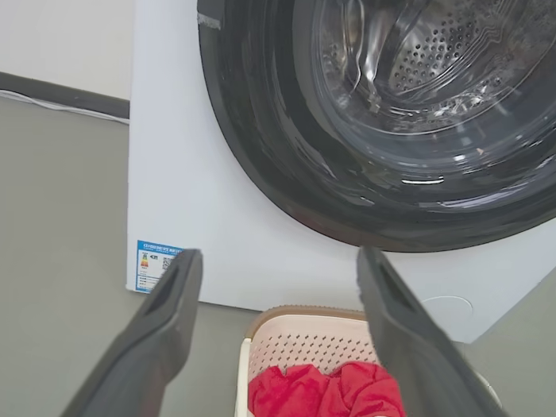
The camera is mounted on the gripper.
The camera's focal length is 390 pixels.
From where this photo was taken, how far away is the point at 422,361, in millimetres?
70 mm
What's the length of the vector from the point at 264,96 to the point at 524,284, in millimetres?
476 mm
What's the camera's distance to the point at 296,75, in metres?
0.373 m
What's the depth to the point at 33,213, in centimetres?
68.2 cm
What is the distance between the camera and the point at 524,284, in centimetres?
56.1 cm
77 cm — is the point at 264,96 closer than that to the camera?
yes
